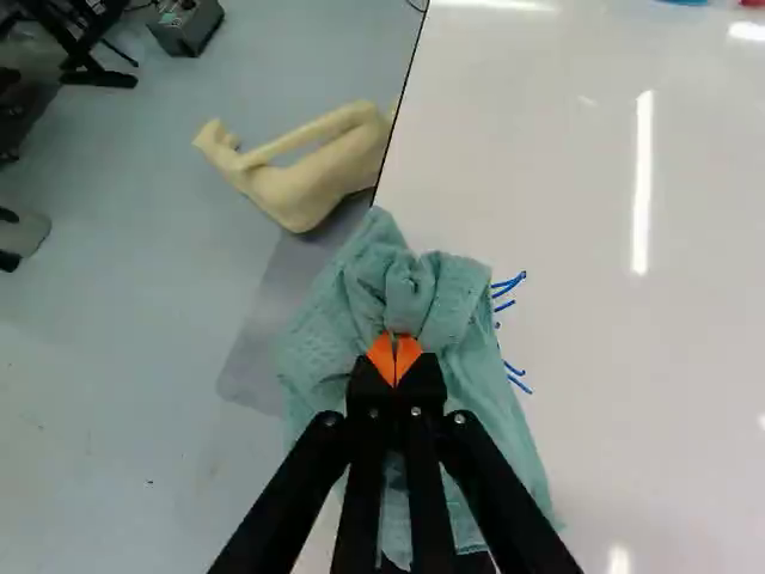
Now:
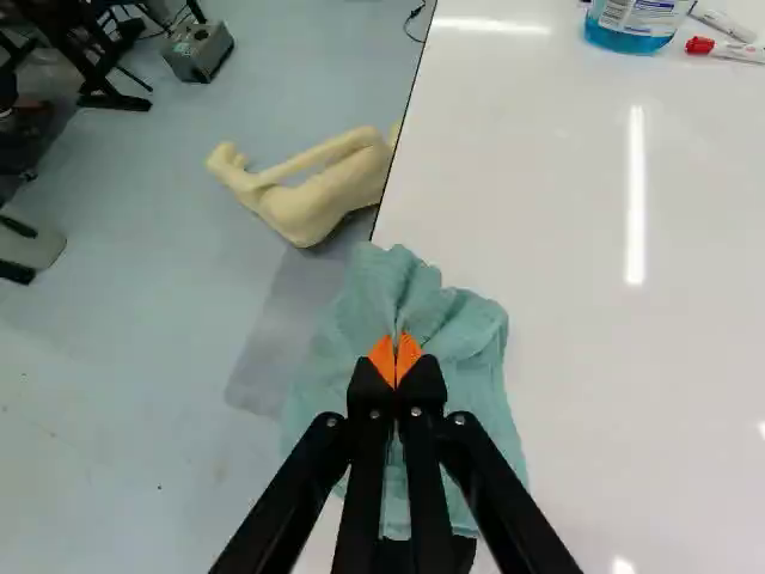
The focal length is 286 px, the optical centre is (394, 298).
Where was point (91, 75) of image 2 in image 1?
[74, 50]
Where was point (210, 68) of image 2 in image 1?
[199, 41]
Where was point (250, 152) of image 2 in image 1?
[241, 131]
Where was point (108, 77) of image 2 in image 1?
[92, 51]
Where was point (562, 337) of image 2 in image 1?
[610, 349]
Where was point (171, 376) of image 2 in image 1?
[161, 368]
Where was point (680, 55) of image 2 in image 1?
[734, 8]
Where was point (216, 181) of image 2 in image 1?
[206, 162]
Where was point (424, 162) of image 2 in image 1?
[433, 124]
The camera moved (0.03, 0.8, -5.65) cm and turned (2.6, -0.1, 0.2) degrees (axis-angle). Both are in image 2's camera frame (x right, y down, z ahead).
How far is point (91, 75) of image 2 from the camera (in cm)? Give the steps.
In image 1: (74, 50)
Lens distortion: too large to triangulate
Depth ≈ 151.6 cm
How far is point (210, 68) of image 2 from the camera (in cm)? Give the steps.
In image 1: (199, 41)
Lens distortion: too large to triangulate
Depth ≈ 161.2 cm
